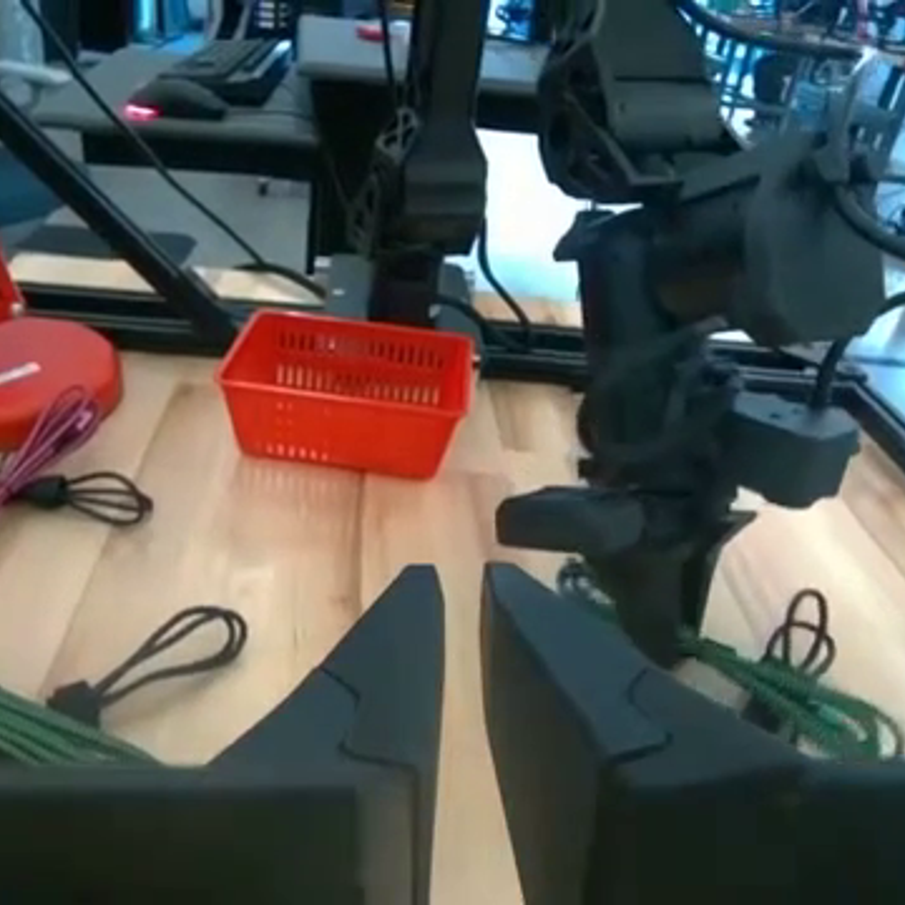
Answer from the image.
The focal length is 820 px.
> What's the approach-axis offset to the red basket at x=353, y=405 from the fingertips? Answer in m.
~0.362 meters.
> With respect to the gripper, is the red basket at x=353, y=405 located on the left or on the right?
Left.
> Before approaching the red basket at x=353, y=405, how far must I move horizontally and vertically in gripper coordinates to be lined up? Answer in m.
0.031 meters left and 0.084 meters down.
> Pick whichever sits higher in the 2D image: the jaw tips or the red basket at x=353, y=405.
The red basket at x=353, y=405.
